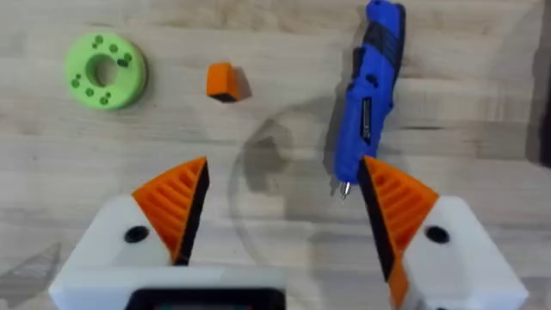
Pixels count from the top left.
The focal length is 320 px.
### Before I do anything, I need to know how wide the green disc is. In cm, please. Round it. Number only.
9

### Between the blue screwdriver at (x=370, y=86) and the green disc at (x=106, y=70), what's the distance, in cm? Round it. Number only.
31

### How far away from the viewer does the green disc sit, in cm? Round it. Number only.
38

